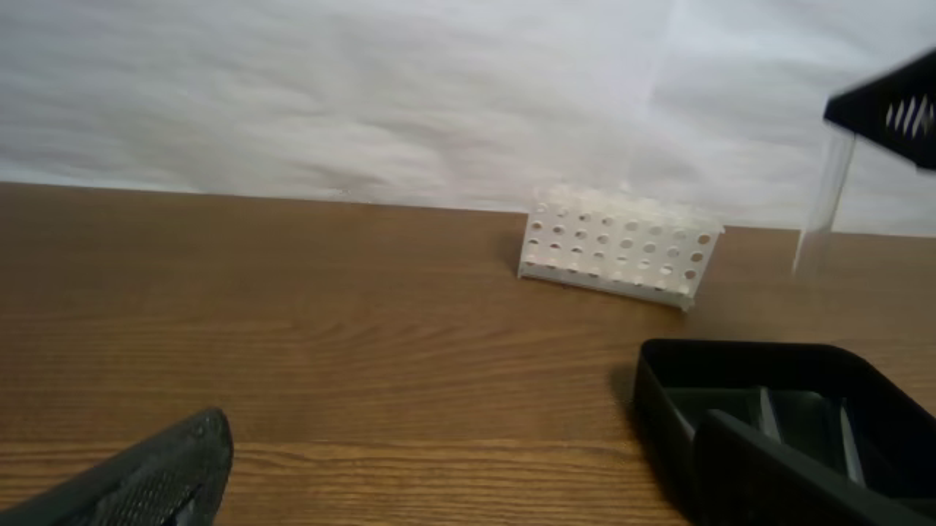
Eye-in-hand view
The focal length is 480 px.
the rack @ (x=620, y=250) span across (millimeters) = 102
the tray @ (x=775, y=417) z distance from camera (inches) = 14
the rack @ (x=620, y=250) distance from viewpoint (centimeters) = 49
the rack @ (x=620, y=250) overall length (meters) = 0.18
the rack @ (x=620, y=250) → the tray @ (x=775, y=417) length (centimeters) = 20
